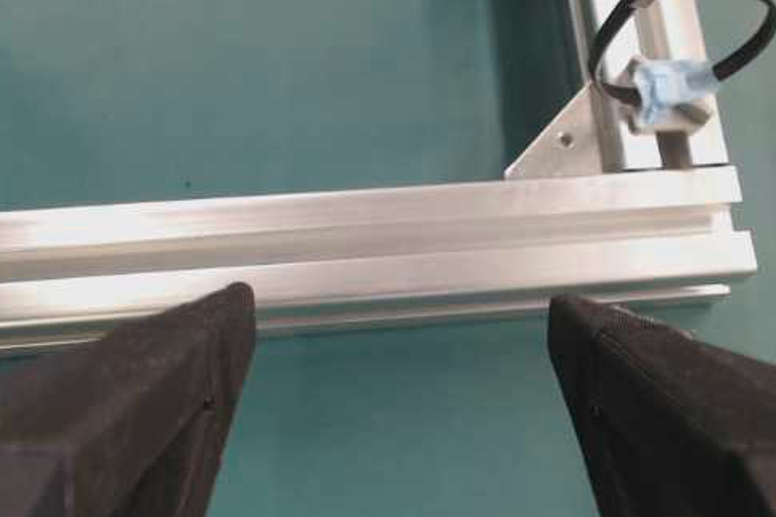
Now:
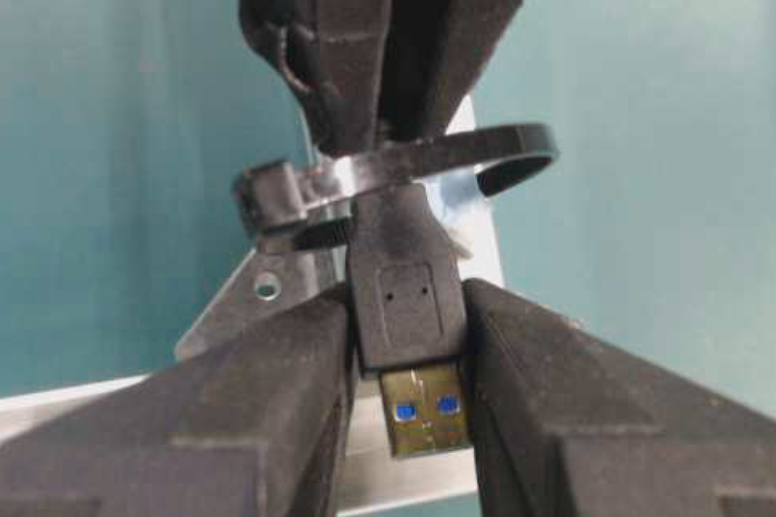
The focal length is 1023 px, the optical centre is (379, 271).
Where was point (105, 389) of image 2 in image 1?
[464, 186]
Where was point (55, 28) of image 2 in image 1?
[411, 0]
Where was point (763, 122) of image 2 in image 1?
out of view
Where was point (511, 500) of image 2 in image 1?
on the gripper
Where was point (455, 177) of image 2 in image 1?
[697, 67]
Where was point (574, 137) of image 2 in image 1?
[759, 91]
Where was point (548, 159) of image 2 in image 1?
[768, 30]
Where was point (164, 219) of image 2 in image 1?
[479, 120]
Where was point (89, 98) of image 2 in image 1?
[432, 43]
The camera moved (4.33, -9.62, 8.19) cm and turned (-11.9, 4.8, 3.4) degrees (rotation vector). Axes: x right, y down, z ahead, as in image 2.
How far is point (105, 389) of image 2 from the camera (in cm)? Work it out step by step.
In image 1: (464, 186)
Lens distortion: small
With the camera's turn undone = (464, 186) rotated by (11.9, -4.8, -3.4) degrees = (368, -37)
Parallax in y = -37 − 389 = -426 px
Pixels from centre = -37 − 271 = -308 px
Depth = (focal length × move down − pixels from centre × move ahead) ÷ parallax = (1023 × (-9.62) − (-308) × 8.19) ÷ (-426) = (-9841.26 − (-2522.52)) ÷ (-426) = -7318.74 ÷ (-426) = 17.2 cm
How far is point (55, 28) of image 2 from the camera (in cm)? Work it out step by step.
In image 1: (411, 0)
Lens distortion: small
With the camera's turn undone = (411, 0) rotated by (11.9, -4.8, -3.4) degrees = (300, -244)
Parallax in y = -244 − 28 = -272 px
Pixels from centre = -244 − 271 = -515 px
Depth = (focal length × move down − pixels from centre × move ahead) ÷ parallax = (1023 × (-9.62) − (-515) × 8.19) ÷ (-272) = (-9841.26 − (-4217.85)) ÷ (-272) = -5623.41 ÷ (-272) = 20.7 cm
